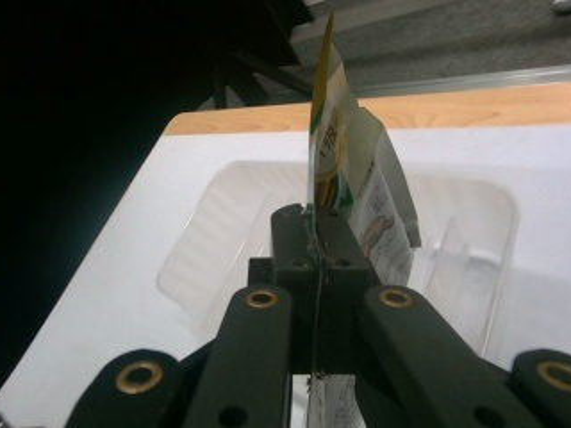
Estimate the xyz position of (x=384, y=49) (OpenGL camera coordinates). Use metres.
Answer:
(0.361, 0.604, -1.429)

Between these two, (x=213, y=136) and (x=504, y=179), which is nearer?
(x=504, y=179)

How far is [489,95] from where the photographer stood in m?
0.37

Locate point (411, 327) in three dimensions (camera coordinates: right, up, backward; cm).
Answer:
(2.0, -1.8, -6.3)

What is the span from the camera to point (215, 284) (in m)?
0.34

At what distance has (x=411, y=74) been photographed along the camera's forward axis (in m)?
1.31

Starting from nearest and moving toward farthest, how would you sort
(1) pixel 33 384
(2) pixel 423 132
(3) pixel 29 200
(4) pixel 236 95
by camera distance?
(2) pixel 423 132 → (1) pixel 33 384 → (3) pixel 29 200 → (4) pixel 236 95

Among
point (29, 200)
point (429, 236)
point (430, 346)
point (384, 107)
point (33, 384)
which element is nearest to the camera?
point (430, 346)

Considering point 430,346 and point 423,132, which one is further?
point 423,132

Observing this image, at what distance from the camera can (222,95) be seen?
141.7cm

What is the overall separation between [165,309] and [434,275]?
29.2 centimetres

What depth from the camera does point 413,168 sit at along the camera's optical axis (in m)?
0.35

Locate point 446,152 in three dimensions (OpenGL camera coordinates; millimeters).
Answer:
(138, 53, -337)

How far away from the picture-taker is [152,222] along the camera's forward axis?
0.51 meters

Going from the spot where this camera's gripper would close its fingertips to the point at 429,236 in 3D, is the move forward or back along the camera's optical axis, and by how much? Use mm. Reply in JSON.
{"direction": "forward", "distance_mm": 164}

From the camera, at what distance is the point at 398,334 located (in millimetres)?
61

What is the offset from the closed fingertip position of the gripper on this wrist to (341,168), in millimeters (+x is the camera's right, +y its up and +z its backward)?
(14, 21, -16)

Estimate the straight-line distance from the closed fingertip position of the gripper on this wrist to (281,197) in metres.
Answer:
0.23

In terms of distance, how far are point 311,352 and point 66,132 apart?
94.0 cm

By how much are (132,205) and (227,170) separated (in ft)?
0.92

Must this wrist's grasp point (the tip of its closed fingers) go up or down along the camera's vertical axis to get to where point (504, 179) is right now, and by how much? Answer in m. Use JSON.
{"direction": "up", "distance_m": 0.033}

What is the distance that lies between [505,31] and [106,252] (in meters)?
1.29

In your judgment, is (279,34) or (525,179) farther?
(279,34)

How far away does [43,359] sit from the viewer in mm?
482

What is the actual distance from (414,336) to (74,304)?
551 mm

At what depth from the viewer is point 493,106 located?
0.36 metres

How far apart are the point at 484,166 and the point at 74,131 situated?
85.9cm
